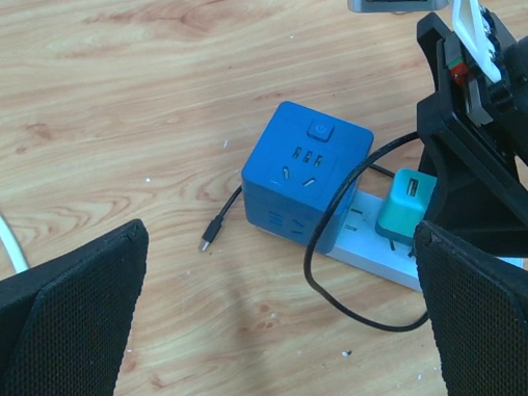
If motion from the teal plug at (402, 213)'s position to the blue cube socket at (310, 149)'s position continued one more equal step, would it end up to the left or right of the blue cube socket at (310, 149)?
left
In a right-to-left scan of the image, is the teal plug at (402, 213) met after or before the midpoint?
before
